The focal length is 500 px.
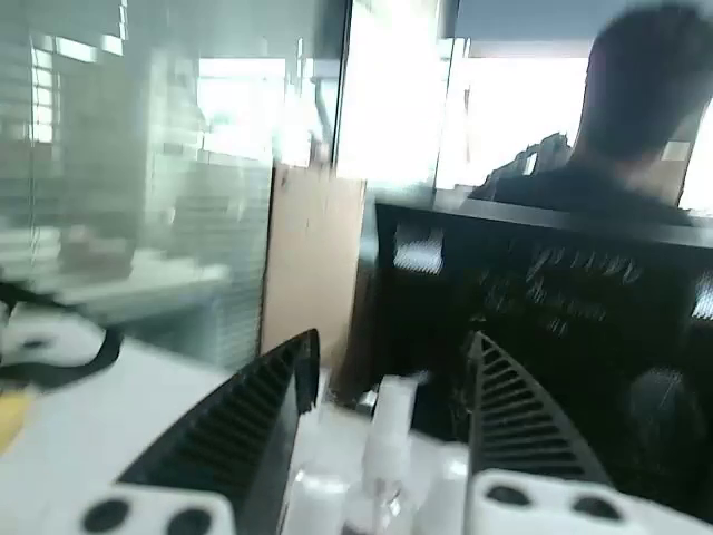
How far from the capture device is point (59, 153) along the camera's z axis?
89.3cm

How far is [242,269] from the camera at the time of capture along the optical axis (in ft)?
4.126

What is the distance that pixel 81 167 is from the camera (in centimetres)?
92.8

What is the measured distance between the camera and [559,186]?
69.5 cm

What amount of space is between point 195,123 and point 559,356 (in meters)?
0.883

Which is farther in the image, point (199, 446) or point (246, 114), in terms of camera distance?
point (246, 114)

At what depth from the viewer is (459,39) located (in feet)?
6.928

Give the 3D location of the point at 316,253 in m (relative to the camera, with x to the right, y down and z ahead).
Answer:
(-0.093, -0.023, 1.416)

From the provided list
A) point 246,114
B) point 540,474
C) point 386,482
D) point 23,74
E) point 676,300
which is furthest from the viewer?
point 246,114

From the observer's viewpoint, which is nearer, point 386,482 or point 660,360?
point 386,482

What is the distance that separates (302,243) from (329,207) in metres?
0.134

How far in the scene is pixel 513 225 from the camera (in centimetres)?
59.0

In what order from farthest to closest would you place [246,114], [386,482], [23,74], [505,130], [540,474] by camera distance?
1. [505,130]
2. [246,114]
3. [23,74]
4. [386,482]
5. [540,474]

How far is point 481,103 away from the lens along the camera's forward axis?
2.235 meters

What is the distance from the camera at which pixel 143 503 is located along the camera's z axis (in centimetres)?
7.3

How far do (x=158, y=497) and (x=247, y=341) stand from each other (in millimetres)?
1255

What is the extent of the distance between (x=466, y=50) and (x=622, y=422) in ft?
6.290

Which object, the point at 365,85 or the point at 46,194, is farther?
the point at 365,85

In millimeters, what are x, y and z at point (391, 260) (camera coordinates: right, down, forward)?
(55, -2, 669)

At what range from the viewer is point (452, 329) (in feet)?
2.134

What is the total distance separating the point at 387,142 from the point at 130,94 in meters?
0.954

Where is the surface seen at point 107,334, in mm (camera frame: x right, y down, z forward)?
(-333, 101, 698)

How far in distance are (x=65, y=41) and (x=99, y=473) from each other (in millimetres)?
787
